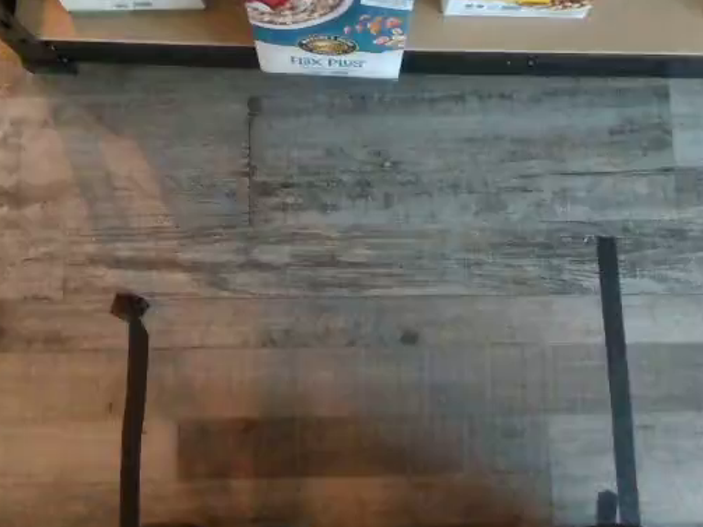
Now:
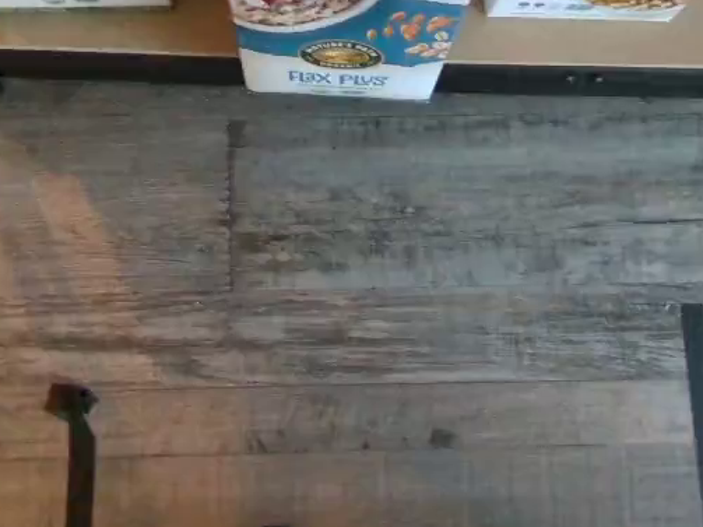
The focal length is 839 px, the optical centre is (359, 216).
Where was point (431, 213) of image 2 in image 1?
[404, 166]
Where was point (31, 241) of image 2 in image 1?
[99, 187]
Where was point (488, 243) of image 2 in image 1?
[448, 190]
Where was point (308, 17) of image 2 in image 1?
[301, 18]
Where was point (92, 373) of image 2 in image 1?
[146, 286]
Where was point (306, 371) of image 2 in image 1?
[307, 286]
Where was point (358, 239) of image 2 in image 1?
[347, 187]
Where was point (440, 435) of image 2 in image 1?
[409, 335]
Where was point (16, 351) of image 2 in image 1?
[88, 269]
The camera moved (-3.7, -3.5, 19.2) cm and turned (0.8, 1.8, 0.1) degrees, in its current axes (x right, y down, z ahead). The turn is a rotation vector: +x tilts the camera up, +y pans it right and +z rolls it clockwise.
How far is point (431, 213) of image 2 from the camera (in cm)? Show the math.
Same point in image 1: (404, 166)
Lens distortion: small
With the camera's turn undone = (404, 166) rotated by (-0.8, -1.8, -0.1) degrees = (378, 178)
Parallax in x = 378 − 431 = -53 px
Pixels from centre = 378 − 359 = 19 px
Depth = (focal length × move right − pixels from centre × move ahead) ÷ parallax = (839 × (-3.7) − 19 × 19.2) ÷ (-53) = (-3104.3 − 364.8) ÷ (-53) = -3469.1 ÷ (-53) = 65.5 cm
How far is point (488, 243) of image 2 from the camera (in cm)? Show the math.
Same point in image 1: (448, 190)
Lens distortion: small
With the camera's turn undone = (448, 190) rotated by (-0.8, -1.8, -0.1) degrees = (421, 202)
Parallax in x = 421 − 488 = -67 px
Pixels from centre = 421 − 359 = 62 px
Depth = (focal length × move right − pixels from centre × move ahead) ÷ parallax = (839 × (-3.7) − 62 × 19.2) ÷ (-67) = (-3104.3 − 1190.4) ÷ (-67) = -4294.7 ÷ (-67) = 64.1 cm
